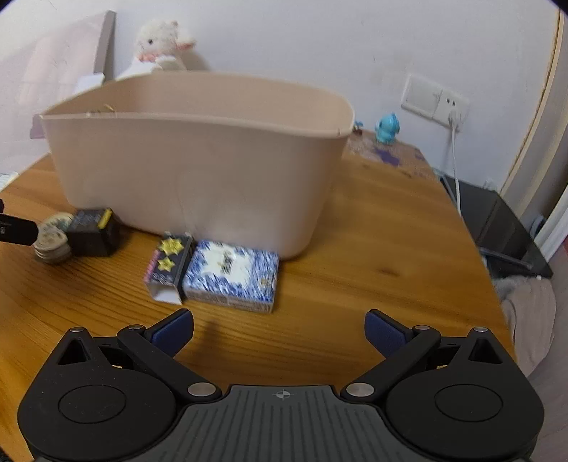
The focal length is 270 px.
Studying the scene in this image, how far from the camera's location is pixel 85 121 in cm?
14.4

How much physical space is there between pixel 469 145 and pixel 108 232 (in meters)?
0.77

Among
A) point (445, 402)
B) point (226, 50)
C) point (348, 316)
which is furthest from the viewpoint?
point (226, 50)

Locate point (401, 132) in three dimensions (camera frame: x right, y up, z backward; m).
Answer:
(0.286, 0.247, -0.587)

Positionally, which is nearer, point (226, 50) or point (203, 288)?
point (203, 288)

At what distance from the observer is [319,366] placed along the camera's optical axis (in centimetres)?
16.2

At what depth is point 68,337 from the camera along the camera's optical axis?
0.215ft

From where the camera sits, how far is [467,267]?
0.887ft

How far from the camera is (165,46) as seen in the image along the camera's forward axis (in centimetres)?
44.1

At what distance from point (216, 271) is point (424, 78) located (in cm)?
61.8

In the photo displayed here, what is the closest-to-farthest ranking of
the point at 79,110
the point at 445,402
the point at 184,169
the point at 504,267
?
the point at 445,402
the point at 184,169
the point at 79,110
the point at 504,267

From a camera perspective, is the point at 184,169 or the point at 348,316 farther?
the point at 348,316

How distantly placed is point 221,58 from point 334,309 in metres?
0.62

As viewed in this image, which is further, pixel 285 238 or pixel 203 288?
pixel 285 238

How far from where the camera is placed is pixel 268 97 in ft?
1.01

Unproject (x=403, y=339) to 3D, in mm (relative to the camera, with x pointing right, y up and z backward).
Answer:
(47, -42, -91)

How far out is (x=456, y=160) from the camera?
593 mm

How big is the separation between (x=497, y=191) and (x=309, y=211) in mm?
754

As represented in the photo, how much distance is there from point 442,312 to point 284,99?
29.6 cm

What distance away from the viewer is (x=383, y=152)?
0.50 m

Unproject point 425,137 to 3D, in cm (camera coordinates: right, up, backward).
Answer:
(35.2, 24.0, -57.9)

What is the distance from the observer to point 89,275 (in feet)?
0.59

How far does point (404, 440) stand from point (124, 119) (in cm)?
19.9
